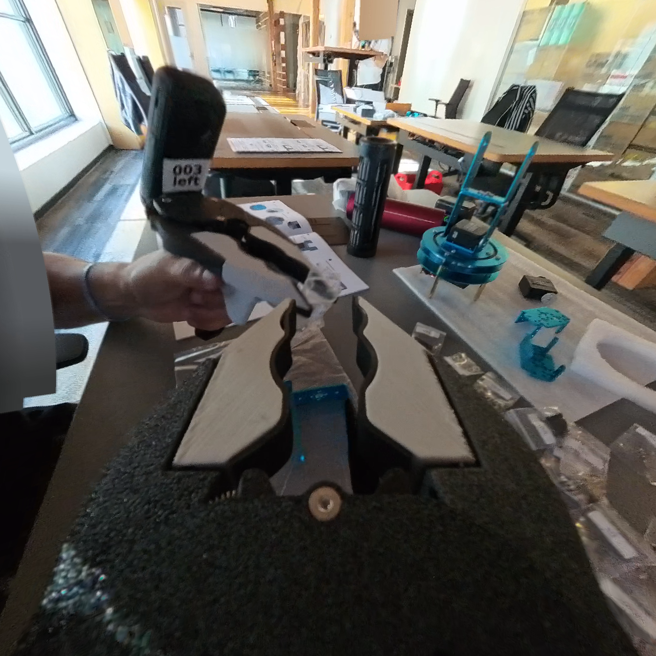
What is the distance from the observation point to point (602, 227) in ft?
9.033

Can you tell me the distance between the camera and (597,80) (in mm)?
3101

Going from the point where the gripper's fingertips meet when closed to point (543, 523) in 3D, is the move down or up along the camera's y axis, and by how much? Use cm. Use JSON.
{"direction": "down", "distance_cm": 5.2}

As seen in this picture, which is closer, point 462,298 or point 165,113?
point 165,113

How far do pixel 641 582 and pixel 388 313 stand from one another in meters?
0.316

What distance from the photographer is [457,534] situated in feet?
0.155

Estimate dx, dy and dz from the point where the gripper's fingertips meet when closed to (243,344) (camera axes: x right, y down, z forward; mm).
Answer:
(-30, 21, -53)

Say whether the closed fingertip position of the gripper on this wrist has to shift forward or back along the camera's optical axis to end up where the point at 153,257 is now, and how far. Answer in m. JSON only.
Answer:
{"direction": "forward", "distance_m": 0.083}

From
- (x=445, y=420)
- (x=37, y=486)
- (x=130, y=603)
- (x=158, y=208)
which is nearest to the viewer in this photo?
(x=130, y=603)

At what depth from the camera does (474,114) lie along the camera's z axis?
450.6cm

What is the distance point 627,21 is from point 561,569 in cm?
518.9

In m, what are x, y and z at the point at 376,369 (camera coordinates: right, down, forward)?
(0.015, 0.013, 0.089)

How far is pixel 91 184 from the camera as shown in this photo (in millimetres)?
2850

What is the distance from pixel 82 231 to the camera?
2.119 m

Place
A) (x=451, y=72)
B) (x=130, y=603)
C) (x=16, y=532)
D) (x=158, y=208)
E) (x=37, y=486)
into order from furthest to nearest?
(x=451, y=72), (x=37, y=486), (x=16, y=532), (x=158, y=208), (x=130, y=603)

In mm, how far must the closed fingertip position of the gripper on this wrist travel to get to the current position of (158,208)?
154

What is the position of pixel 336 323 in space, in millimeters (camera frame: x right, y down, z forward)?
(11, -7, 378)

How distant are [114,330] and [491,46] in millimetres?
6151

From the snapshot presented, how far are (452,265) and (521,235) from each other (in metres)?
2.740

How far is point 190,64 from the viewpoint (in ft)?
16.026

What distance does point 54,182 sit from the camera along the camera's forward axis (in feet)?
8.094

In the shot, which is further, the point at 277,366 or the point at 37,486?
the point at 37,486

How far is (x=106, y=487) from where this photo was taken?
58 millimetres

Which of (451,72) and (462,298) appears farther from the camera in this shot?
(451,72)

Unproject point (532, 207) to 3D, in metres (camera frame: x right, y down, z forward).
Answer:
(1.445, -0.851, 1.944)

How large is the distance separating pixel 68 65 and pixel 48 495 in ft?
16.472

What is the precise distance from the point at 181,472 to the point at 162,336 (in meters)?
0.329
